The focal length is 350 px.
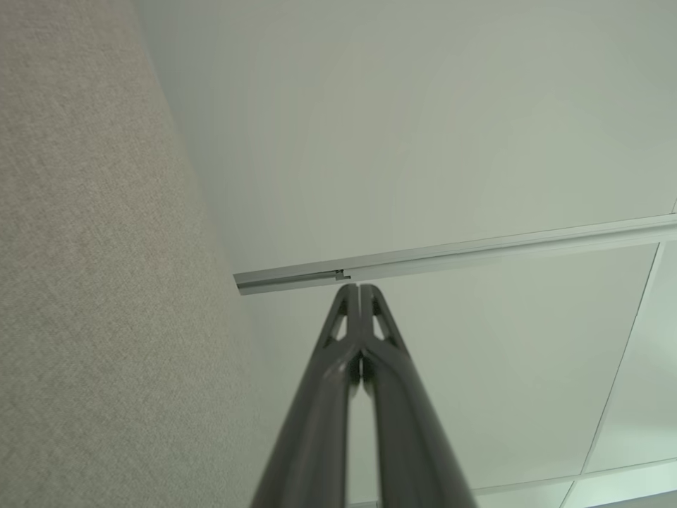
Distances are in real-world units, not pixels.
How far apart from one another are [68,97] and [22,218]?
8.5cm

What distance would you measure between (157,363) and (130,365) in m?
0.03

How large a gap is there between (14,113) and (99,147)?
0.181ft

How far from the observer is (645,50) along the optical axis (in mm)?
446

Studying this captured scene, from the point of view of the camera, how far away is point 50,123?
194 mm

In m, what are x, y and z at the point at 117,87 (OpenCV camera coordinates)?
(-0.160, -0.121, 0.257)

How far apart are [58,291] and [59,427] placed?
0.07m

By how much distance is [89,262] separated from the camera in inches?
8.18

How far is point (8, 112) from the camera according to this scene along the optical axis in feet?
0.56

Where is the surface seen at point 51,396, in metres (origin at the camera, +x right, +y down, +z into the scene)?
(-0.138, 0.069, 0.174)

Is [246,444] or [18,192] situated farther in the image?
[246,444]

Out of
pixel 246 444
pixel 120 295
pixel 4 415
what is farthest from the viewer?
pixel 246 444

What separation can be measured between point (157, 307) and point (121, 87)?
165 mm

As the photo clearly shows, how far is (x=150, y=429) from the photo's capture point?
24.1 cm

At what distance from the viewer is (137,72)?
28.5 centimetres

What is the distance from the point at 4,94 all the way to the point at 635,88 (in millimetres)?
699

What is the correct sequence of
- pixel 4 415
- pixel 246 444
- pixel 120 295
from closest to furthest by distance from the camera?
1. pixel 4 415
2. pixel 120 295
3. pixel 246 444

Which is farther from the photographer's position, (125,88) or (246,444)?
(246,444)

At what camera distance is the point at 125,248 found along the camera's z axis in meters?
0.24

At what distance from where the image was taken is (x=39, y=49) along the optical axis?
19.1 centimetres

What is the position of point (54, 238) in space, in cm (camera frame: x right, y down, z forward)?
(-14.7, -0.8, 18.7)

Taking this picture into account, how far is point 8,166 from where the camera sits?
0.548ft

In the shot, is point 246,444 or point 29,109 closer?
point 29,109
